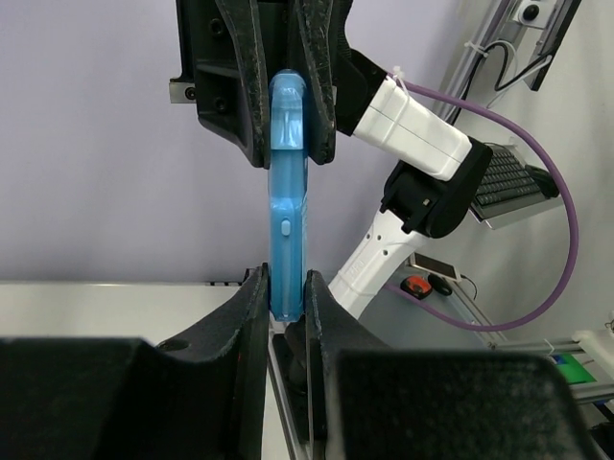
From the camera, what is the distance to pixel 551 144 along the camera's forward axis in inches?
38.15

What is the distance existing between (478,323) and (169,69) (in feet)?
2.750

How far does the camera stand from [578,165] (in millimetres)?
1038

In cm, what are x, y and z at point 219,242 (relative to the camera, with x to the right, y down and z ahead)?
(-18.0, 2.2, 78.2)

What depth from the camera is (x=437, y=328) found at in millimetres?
848

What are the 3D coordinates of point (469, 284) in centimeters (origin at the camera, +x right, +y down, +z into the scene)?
(46.6, 14.7, 106.3)

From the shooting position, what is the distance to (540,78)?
0.532 metres

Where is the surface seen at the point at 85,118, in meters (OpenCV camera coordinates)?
(-0.340, -0.177, 0.575)

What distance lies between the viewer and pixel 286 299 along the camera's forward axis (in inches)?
5.10

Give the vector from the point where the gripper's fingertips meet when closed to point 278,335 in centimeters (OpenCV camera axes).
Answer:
(-4.4, 17.4, 54.7)

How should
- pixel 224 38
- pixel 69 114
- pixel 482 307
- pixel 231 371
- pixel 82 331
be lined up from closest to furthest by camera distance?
1. pixel 231 371
2. pixel 224 38
3. pixel 69 114
4. pixel 82 331
5. pixel 482 307

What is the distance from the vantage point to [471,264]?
4.114 feet

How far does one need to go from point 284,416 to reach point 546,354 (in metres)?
0.643

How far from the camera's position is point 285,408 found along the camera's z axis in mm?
586

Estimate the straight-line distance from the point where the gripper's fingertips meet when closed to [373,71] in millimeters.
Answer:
208

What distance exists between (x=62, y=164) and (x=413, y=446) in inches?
28.07

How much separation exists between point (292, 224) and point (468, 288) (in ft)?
3.425

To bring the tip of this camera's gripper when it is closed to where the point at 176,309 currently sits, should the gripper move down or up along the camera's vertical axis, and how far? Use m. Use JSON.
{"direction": "down", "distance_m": 0.124}

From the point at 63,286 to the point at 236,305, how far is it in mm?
705

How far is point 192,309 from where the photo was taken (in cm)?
70.5

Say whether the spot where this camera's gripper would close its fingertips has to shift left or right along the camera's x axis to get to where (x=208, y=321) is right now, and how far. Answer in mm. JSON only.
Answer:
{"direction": "left", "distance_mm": 18}

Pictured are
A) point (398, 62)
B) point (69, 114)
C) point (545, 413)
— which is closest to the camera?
point (545, 413)

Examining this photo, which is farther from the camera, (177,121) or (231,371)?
(177,121)

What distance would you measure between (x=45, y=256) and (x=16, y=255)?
44 mm

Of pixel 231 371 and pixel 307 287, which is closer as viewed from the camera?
pixel 231 371

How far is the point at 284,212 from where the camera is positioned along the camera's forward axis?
0.119m

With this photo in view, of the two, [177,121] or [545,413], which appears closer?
[545,413]
